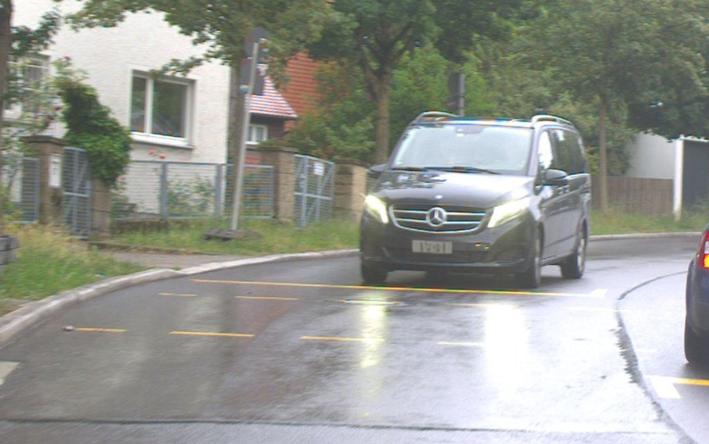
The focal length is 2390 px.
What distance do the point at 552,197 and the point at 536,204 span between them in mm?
307

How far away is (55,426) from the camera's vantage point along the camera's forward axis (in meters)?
11.8

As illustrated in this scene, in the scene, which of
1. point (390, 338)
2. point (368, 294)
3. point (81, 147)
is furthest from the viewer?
point (81, 147)

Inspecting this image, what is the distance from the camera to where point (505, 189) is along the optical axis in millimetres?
24936

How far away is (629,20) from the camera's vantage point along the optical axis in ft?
160

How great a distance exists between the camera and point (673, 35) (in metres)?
48.9

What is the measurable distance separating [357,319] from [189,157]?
24993 millimetres

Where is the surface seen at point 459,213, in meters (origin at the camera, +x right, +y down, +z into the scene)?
(1.09, -0.09, 24.76)

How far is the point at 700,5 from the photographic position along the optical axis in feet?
161

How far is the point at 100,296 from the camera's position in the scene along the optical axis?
1978cm

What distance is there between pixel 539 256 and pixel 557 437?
13198 mm

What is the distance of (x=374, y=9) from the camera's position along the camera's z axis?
36144 millimetres

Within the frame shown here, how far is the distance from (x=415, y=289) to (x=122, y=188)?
14.3 metres

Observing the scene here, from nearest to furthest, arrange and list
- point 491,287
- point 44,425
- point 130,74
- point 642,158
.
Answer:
point 44,425 → point 491,287 → point 130,74 → point 642,158

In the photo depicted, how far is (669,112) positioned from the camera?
54583mm

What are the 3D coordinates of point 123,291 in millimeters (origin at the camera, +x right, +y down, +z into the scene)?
(-2050, 612, 21213)

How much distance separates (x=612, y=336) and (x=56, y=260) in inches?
199

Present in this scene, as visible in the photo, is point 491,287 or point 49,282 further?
point 491,287

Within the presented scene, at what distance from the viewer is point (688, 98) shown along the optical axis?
52894 mm

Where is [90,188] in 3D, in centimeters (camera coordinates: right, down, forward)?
(-404, -52, 3672)

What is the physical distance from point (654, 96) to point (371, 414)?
3860 cm

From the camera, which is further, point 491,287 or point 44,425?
point 491,287

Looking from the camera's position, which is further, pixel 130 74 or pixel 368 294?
pixel 130 74
